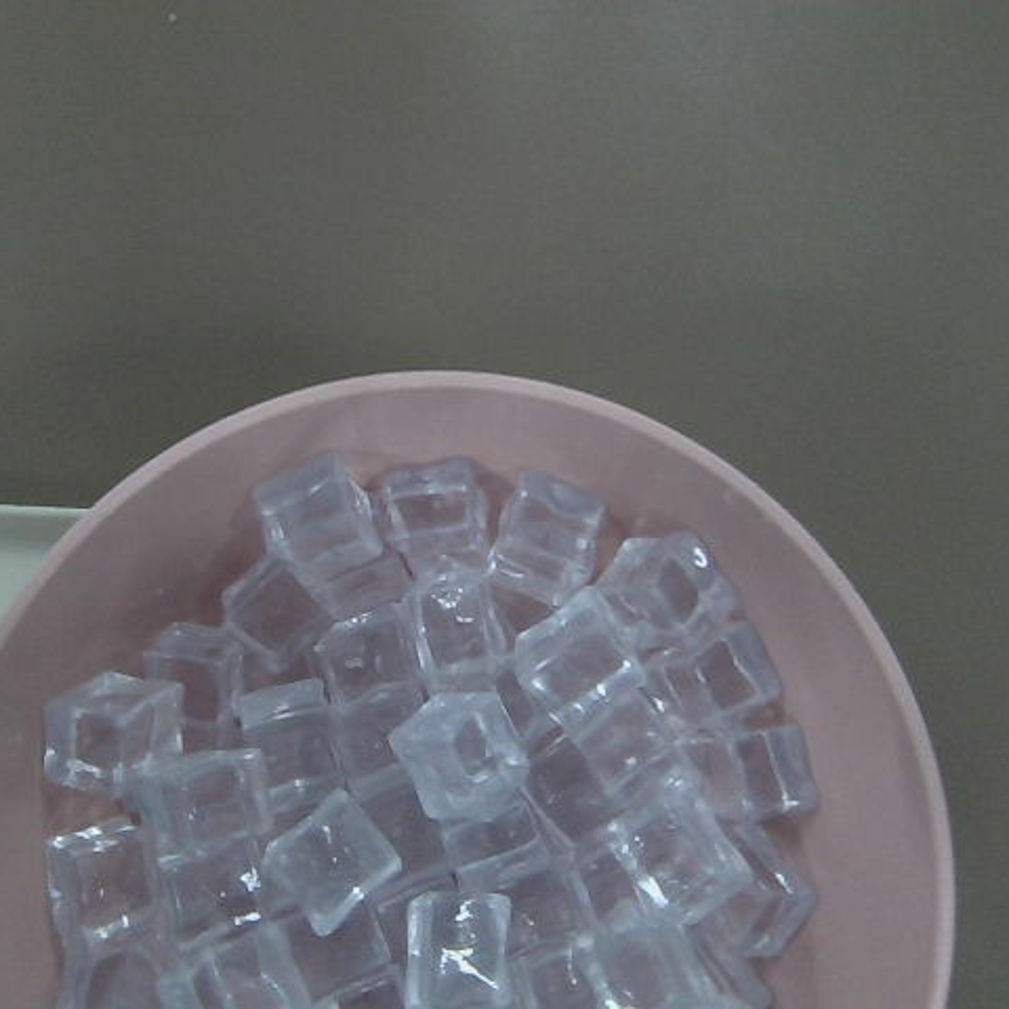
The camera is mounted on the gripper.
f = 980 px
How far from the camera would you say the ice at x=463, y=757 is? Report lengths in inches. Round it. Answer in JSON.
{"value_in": 9}

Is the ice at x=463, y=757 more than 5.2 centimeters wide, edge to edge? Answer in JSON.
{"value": false}

